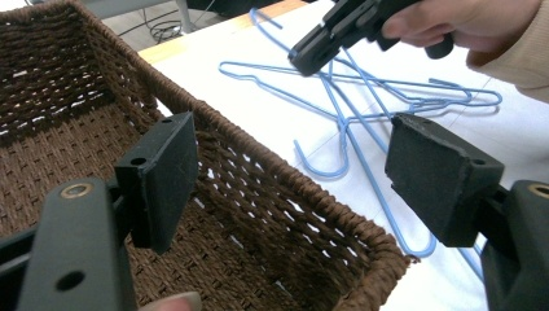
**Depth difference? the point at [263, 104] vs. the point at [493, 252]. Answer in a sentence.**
The difference in camera distance, the point at [263, 104] minus the point at [493, 252], is 29.9cm.

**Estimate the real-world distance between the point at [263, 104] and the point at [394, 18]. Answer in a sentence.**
The 3D distance between the point at [263, 104] and the point at [394, 18] comes to 20.3cm.

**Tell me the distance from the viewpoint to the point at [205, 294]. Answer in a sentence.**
From the lens, the point at [205, 294] is about 20.4cm away.

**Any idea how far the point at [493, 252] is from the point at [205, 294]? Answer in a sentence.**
The direct distance between the point at [493, 252] and the point at [205, 294] works out to 18.7cm.

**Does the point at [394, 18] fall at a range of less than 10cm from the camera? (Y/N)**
N

